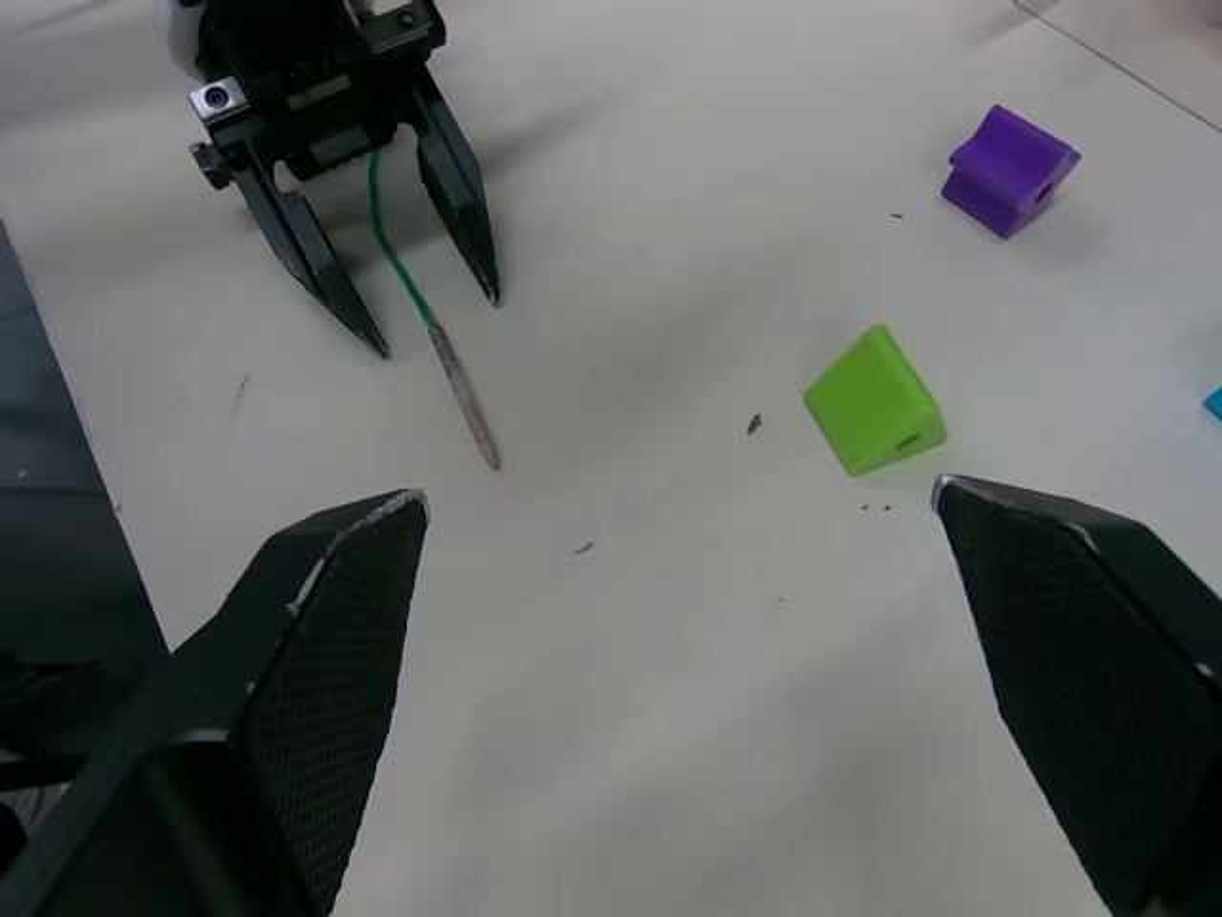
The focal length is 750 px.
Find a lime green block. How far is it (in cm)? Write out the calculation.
Pixel: (871, 405)
Edge pixels: (840, 355), (904, 457)
Apparent size = √((904 − 840)² + (457 − 355)²) = 120 px
True size ≈ 3.3 cm
Distance from the camera = focal length × true size / apparent size = 750 × 3.3 / 120 = 20.6 cm
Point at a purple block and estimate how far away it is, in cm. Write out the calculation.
Pixel: (1012, 163)
Edge pixels: (964, 143), (1050, 201)
Apparent size = √((1050 − 964)² + (201 − 143)²) = 104 px
True size ≈ 3.5 cm
Distance from the camera = focal length × true size / apparent size = 750 × 3.5 / 104 = 25.2 cm
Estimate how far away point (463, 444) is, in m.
0.21
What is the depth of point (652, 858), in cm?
16.1
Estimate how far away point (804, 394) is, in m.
0.22
